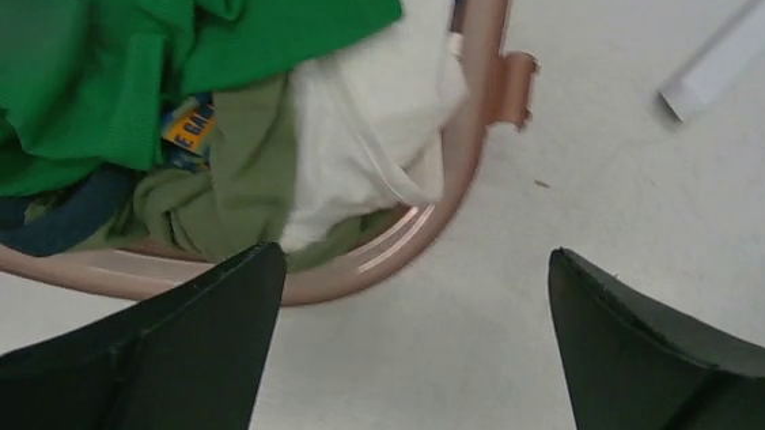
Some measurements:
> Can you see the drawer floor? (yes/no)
No
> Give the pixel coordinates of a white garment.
(367, 123)
